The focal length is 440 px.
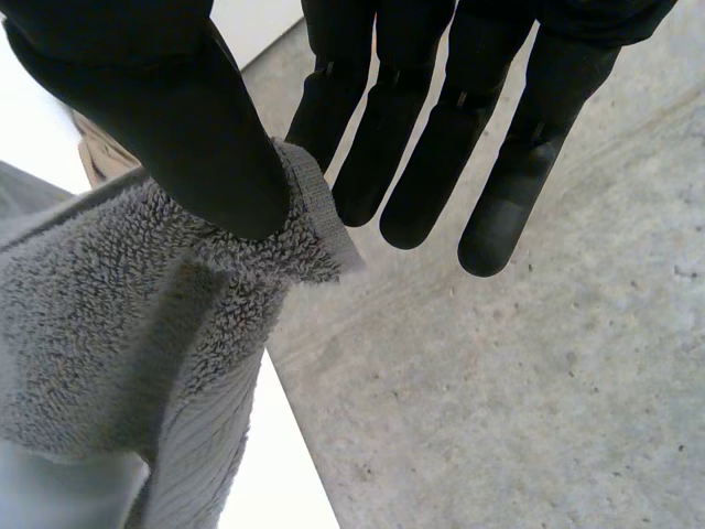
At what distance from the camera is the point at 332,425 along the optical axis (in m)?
0.672

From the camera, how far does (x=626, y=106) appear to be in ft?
1.935

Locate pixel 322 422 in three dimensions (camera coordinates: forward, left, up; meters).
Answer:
(0.680, 0.041, -0.254)

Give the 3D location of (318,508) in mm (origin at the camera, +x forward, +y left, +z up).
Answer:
(617, 43, -355)

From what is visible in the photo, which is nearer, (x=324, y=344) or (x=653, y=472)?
(x=653, y=472)

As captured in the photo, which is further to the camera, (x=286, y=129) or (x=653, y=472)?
(x=286, y=129)

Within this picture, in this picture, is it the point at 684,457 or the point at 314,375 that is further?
the point at 314,375

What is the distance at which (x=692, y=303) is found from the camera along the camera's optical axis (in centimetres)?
52.1

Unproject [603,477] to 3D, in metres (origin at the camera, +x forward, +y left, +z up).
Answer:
(0.522, -0.309, -0.263)

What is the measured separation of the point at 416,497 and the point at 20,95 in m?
0.772

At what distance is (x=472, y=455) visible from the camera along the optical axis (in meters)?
0.585

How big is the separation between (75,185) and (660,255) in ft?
2.490

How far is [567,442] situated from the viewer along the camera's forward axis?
0.543m

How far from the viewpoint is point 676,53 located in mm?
574

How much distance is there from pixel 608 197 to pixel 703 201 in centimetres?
10.3

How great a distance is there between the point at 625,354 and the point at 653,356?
3.0 centimetres

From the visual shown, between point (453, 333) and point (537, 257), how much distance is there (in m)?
0.158

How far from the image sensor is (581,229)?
23.02 inches

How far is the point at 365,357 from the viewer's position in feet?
2.209

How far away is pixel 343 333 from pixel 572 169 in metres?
0.414

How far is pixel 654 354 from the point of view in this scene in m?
0.526
